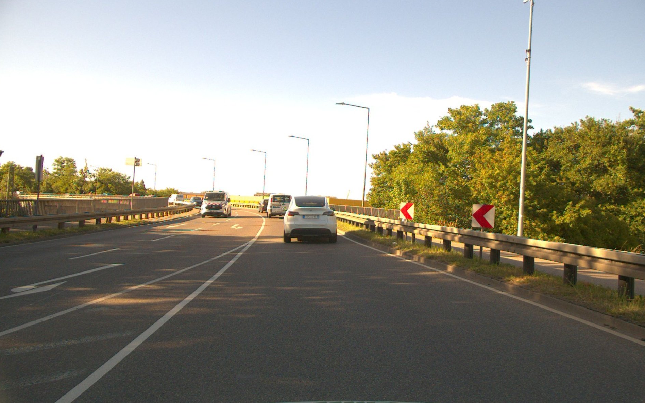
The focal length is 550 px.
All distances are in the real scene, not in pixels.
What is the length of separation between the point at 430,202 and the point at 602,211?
10.5 metres

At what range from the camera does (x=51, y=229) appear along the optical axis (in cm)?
2387

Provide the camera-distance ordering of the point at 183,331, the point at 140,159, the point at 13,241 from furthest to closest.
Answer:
the point at 140,159, the point at 13,241, the point at 183,331

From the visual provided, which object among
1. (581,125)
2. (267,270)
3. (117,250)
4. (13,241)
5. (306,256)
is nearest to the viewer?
(267,270)

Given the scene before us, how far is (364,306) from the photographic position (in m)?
8.03

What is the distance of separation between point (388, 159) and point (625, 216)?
1686cm

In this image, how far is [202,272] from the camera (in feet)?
38.5

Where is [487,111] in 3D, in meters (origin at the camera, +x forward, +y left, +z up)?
(41.05, -12.34, 6.43)

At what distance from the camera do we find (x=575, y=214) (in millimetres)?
26890

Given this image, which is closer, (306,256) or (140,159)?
(306,256)

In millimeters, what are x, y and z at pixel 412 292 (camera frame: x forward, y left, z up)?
(9318, -1529, -1467)

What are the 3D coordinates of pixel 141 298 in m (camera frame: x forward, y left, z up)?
(8.55, 2.80, -1.43)

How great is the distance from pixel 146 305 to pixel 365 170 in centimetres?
3554

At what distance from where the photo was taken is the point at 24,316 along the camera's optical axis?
24.1ft

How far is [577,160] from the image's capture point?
36783mm

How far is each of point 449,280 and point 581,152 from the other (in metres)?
30.9

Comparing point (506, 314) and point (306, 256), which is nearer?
point (506, 314)

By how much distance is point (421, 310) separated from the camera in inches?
302

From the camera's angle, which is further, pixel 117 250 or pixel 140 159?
pixel 140 159

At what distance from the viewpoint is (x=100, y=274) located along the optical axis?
448 inches

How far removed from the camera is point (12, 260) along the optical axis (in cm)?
1374

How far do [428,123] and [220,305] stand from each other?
1343 inches

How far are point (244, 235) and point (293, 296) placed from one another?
50.1 ft
